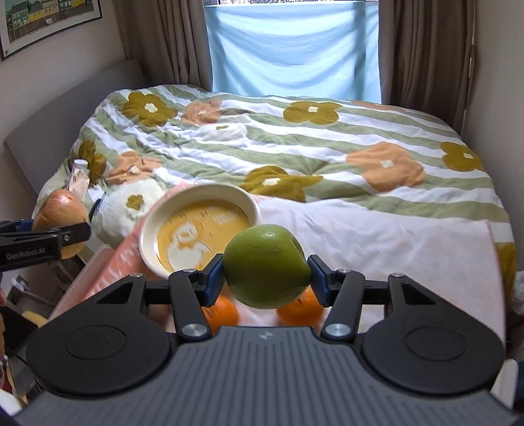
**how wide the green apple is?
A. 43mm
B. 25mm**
A

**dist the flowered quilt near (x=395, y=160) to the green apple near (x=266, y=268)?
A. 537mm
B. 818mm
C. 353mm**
B

